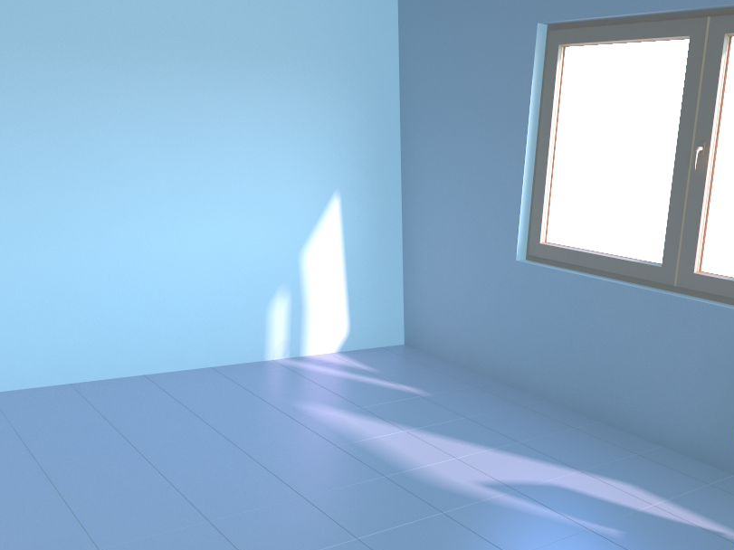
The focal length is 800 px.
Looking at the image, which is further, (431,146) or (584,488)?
(431,146)

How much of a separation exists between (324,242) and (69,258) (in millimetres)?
1522

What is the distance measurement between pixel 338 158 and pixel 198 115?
946 millimetres

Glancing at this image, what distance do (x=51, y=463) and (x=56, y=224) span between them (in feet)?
4.25

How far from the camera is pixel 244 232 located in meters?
4.56

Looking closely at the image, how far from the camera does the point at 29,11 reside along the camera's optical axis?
382 centimetres

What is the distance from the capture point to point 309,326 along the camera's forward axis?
4.87m

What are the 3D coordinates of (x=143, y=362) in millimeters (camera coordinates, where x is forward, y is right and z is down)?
(4329, -1213, 473)

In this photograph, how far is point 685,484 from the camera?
11.1ft

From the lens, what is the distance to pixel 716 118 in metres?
3.53

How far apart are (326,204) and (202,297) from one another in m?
0.97

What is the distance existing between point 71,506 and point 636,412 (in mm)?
2565

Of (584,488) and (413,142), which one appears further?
(413,142)

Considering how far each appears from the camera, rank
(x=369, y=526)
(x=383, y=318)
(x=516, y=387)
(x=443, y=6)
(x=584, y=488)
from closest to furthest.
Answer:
(x=369, y=526) → (x=584, y=488) → (x=516, y=387) → (x=443, y=6) → (x=383, y=318)

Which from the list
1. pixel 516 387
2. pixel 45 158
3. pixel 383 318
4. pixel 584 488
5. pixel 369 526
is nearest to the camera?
pixel 369 526

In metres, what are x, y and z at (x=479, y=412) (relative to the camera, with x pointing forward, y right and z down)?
(4.09, 0.57, 0.70)

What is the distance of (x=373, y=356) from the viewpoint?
195 inches

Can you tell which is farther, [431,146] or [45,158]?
[431,146]

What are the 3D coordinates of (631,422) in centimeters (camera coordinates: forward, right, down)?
(391, 127, 71)

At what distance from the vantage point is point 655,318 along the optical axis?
3763 mm

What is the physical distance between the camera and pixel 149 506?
2890 millimetres

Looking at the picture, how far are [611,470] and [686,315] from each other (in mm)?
781

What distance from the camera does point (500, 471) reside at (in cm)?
339
